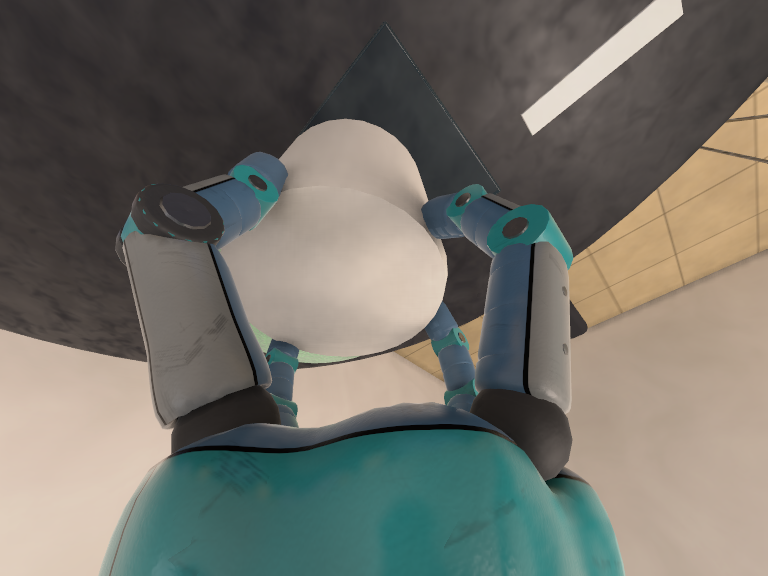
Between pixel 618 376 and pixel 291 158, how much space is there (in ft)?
6.35

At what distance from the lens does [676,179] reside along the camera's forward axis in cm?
108.6

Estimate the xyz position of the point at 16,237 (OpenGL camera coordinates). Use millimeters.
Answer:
(-466, 64, -350)

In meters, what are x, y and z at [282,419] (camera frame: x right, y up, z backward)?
(-0.038, -0.049, -0.102)

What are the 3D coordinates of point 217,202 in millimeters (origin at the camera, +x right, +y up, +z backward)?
(-38, 20, -63)

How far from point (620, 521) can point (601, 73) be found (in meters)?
1.77

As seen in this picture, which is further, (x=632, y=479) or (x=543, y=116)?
(x=632, y=479)

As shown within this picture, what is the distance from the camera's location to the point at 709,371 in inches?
49.16

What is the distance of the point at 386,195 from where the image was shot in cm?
9.5

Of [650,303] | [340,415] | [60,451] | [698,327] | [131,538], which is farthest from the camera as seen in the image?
[650,303]

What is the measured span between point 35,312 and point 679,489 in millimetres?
2058

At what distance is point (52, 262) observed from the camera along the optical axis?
37.7 cm

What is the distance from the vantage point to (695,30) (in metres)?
0.24

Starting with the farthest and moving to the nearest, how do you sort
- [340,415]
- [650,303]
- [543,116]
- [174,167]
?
[650,303]
[340,415]
[174,167]
[543,116]

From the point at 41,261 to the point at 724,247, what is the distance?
7.537 feet

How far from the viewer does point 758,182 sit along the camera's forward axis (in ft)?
3.63

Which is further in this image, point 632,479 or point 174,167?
point 632,479

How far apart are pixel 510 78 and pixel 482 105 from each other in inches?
1.18

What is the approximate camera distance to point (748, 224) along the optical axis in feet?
4.05

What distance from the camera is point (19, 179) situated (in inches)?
11.93

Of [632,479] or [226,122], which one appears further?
[632,479]

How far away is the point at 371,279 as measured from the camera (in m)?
0.11

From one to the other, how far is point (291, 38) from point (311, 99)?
0.04m
